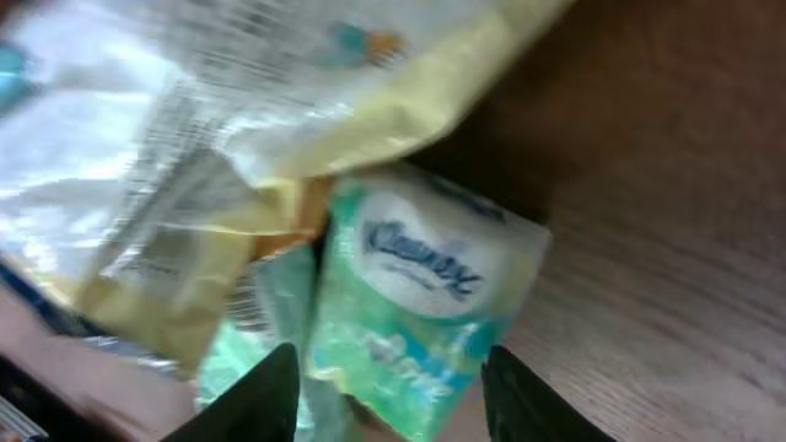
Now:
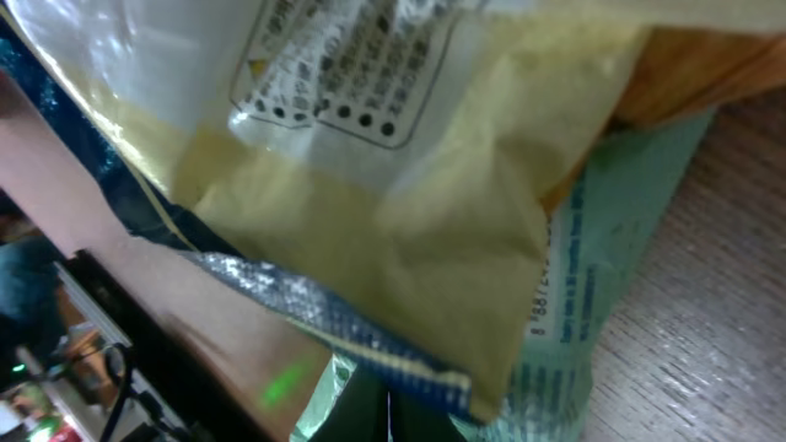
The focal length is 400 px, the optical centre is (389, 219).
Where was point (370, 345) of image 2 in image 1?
moved
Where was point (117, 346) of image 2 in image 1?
out of view
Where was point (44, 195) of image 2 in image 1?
out of view
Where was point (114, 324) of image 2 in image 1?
[31, 421]
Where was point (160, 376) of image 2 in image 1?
out of view
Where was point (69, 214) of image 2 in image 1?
out of view
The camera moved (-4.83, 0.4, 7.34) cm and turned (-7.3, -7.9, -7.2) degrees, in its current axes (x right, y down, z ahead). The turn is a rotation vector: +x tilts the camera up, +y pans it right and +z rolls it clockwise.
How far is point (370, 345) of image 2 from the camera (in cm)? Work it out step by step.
In image 1: it moved, so can't triangulate
Estimated depth: about 6.7 cm
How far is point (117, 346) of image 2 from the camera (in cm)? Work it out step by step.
In image 1: out of view, so can't triangulate
Estimated depth: about 29.5 cm
